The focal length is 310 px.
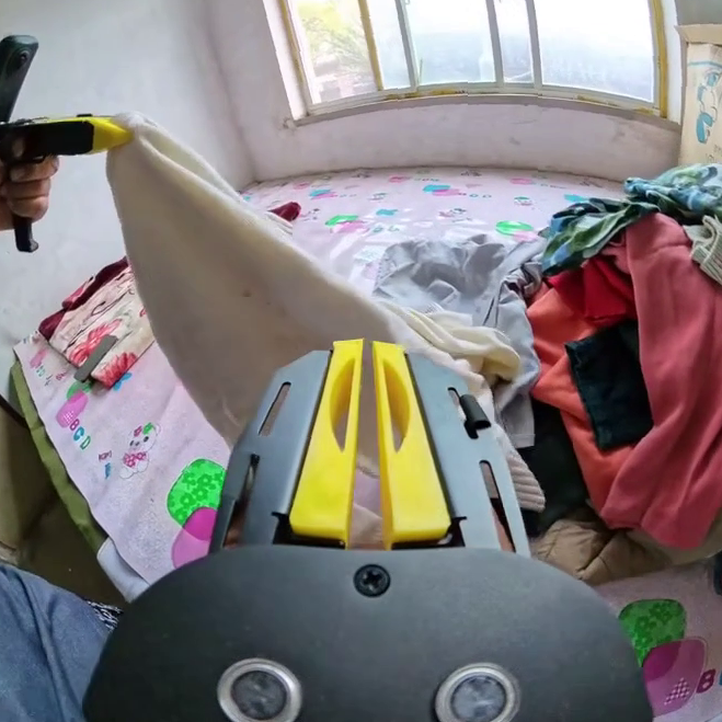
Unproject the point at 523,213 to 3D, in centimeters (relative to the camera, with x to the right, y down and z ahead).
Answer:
(80.4, -71.9, 128.0)

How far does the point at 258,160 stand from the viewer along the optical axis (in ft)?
8.632

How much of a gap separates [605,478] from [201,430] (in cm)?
83.4

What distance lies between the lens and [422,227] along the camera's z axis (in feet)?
4.230

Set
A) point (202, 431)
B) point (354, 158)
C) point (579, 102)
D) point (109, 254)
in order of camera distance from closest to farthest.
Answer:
point (202, 431) → point (579, 102) → point (109, 254) → point (354, 158)

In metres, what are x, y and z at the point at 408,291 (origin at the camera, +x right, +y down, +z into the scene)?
(0.150, -0.219, 0.953)

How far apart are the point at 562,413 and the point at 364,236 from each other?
3.680 ft

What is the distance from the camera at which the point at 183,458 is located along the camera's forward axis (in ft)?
2.083

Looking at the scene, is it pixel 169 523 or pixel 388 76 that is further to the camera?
pixel 388 76

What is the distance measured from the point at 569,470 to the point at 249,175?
348.3 cm

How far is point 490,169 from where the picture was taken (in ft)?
6.210

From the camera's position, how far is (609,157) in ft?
4.773

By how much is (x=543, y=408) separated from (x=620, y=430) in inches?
5.77

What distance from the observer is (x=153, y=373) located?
0.885 meters

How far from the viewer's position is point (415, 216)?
55.18 inches

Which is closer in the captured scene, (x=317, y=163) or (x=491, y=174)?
(x=491, y=174)

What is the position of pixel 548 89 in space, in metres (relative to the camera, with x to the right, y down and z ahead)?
(1.401, -1.988, 1.449)

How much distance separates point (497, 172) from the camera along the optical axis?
180.6 centimetres

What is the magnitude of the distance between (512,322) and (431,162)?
2143mm

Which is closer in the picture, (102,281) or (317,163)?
(102,281)

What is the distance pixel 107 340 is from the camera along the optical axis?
101.4 centimetres

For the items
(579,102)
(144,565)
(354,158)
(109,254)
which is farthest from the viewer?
(354,158)

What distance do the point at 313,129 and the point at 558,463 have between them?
9.628 feet
